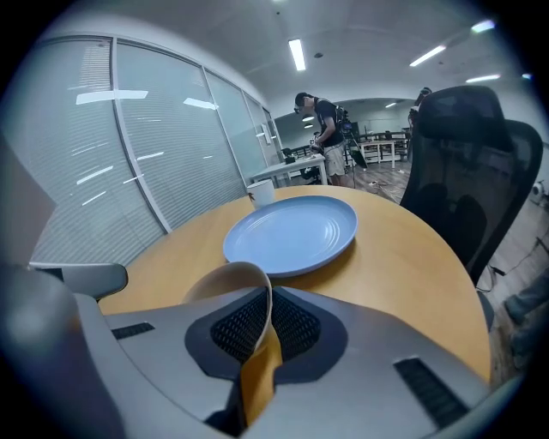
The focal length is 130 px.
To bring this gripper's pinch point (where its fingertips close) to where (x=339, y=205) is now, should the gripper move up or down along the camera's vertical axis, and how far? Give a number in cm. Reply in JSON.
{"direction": "up", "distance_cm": 9.1}

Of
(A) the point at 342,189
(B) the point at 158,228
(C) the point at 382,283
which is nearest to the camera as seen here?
(C) the point at 382,283

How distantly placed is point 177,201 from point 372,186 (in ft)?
9.938

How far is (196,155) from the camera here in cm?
97.3

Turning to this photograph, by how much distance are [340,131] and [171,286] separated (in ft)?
6.274

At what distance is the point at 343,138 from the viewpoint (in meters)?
1.305

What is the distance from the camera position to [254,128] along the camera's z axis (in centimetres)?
217.3

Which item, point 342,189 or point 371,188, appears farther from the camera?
point 371,188

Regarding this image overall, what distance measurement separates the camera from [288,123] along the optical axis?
4297 millimetres

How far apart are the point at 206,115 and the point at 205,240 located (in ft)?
4.794

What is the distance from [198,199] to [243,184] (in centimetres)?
75.2

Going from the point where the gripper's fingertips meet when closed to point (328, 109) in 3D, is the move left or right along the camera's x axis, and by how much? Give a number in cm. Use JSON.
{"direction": "right", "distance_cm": 64.0}

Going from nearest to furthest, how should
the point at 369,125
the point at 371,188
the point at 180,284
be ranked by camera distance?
1. the point at 180,284
2. the point at 371,188
3. the point at 369,125

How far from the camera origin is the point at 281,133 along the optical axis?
4582 mm

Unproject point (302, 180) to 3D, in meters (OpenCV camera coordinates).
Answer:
(0.955, -1.347, 3.929)

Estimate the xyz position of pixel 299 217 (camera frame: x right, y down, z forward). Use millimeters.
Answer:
(64, -13, 297)

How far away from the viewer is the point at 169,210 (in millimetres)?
737

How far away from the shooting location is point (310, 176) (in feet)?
9.262

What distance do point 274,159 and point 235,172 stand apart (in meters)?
1.891

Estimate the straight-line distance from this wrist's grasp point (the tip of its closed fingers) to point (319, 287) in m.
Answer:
0.091

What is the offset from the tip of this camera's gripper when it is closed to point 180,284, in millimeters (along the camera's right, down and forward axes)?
(-193, 81, 126)

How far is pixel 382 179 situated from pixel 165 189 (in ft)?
11.753

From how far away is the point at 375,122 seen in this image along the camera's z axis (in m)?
3.232

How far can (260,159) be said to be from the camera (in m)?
2.252

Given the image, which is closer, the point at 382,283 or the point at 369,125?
the point at 382,283

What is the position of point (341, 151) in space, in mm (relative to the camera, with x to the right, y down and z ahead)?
(877, -905, 1397)

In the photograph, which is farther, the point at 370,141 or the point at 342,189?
the point at 370,141
